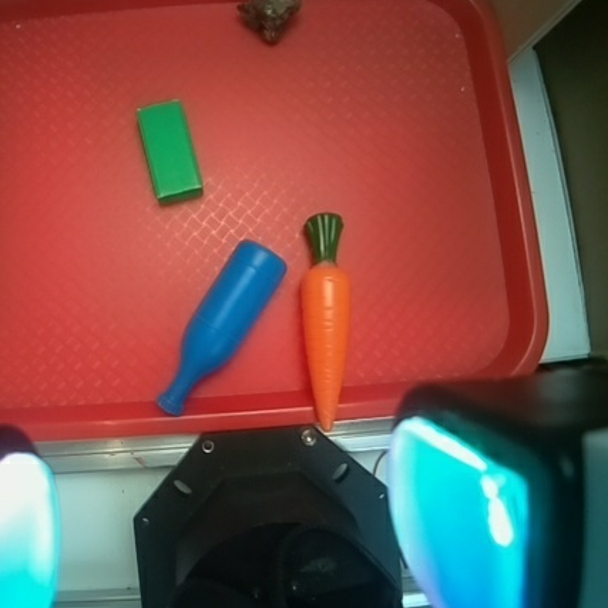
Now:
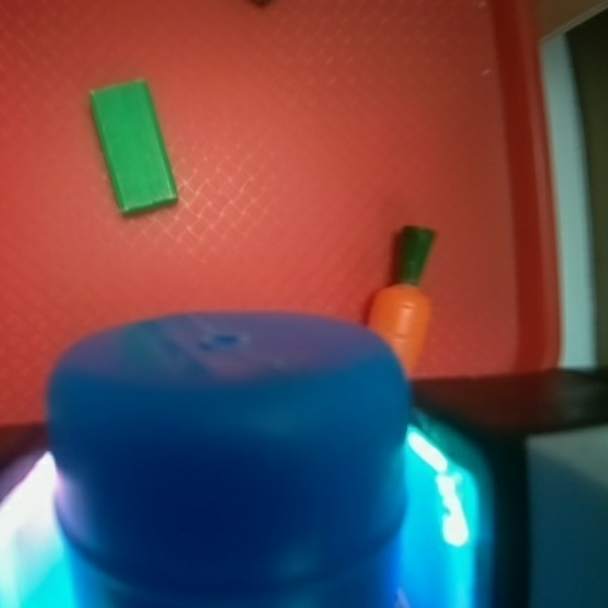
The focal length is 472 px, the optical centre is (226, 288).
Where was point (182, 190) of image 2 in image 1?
[207, 184]
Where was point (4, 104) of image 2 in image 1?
[72, 122]
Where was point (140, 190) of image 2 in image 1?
[172, 181]
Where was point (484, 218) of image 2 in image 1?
[468, 208]
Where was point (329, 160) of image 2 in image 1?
[328, 161]
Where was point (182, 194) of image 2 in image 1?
[207, 188]
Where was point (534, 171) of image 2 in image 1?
[510, 166]
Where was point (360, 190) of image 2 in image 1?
[356, 185]
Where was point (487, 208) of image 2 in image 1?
[470, 200]
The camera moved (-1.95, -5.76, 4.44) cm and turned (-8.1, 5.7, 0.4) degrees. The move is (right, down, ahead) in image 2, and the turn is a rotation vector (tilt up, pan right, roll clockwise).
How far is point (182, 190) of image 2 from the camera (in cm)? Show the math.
In image 1: (207, 184)
Lens distortion: small
With the camera's turn undone = (207, 184) rotated by (8.1, -5.7, -0.4) degrees = (157, 110)
Disparity in y = 110 - 190 = -80 px
Pixels from centre = 110 - 288 = -178 px
Depth = (focal length * move down - pixels from centre * move ahead) / disparity = (472 * (-5.76) - (-178) * 4.44) / (-80) = (-2718.72 - (-790.32)) / (-80) = -1928.4 / (-80) = 24.1 cm
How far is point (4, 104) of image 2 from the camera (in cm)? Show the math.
In image 1: (72, 122)
Lens distortion: small
With the camera's turn undone = (72, 122) rotated by (8.1, -5.7, -0.4) degrees = (4, 35)
Disparity in y = 35 - 104 = -69 px
Pixels from centre = 35 - 288 = -253 px
Depth = (focal length * move down - pixels from centre * move ahead) / disparity = (472 * (-5.76) - (-253) * 4.44) / (-69) = (-2718.72 - (-1123.32)) / (-69) = -1595.4 / (-69) = 23.1 cm
